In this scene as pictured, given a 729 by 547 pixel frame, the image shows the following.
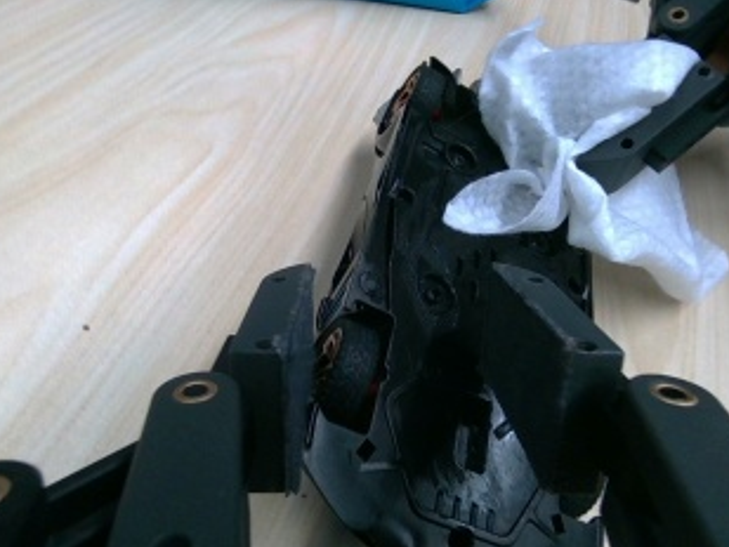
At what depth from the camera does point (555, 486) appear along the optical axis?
7.4 cm

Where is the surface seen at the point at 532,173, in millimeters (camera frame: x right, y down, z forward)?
(40, -24, 124)

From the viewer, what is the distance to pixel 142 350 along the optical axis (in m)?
0.13

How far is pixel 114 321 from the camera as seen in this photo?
131 mm

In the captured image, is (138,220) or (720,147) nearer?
(138,220)

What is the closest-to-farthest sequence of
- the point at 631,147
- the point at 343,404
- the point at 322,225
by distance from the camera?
the point at 343,404, the point at 631,147, the point at 322,225

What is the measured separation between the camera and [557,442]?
7.3 cm

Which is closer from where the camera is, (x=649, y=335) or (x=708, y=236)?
(x=649, y=335)

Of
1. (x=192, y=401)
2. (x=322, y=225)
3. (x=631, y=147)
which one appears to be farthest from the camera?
(x=322, y=225)

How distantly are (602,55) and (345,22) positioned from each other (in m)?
0.15

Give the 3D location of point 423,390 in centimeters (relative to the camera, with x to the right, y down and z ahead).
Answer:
(1.0, 2.1, 9.1)

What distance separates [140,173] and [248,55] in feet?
0.27

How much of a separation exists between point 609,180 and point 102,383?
13.7cm

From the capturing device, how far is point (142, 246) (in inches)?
5.78

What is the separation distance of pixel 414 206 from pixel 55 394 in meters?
0.09

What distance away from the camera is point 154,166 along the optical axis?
0.544 feet

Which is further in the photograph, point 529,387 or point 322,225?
point 322,225

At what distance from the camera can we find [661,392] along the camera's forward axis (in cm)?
6.6

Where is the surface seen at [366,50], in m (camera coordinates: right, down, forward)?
(0.001, -0.104, 0.238)

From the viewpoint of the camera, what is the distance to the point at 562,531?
0.09 meters

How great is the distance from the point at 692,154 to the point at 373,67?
16.0 centimetres

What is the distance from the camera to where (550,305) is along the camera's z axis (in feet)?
0.26

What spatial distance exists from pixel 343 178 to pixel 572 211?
0.09 meters
